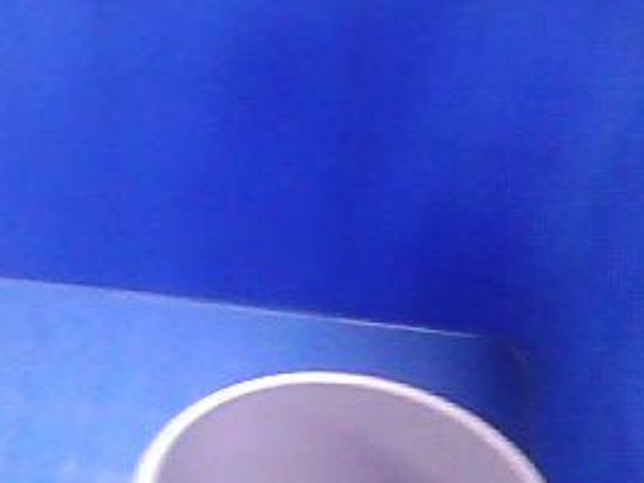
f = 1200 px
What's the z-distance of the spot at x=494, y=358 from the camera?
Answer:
37.4 cm
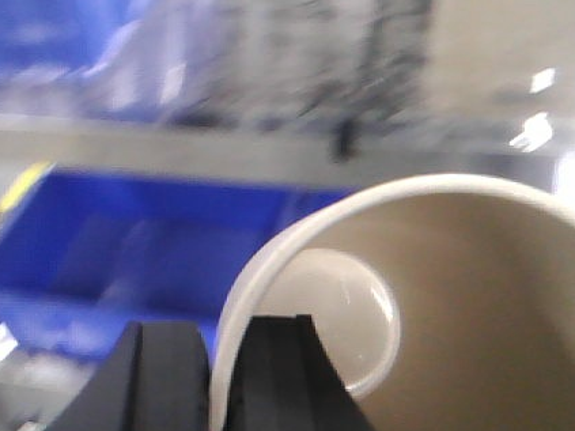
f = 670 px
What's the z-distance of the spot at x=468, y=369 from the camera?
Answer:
17.2 cm
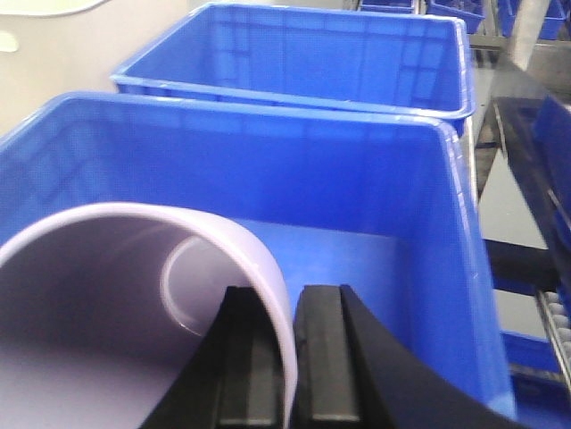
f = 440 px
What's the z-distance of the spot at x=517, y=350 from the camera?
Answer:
110.8 cm
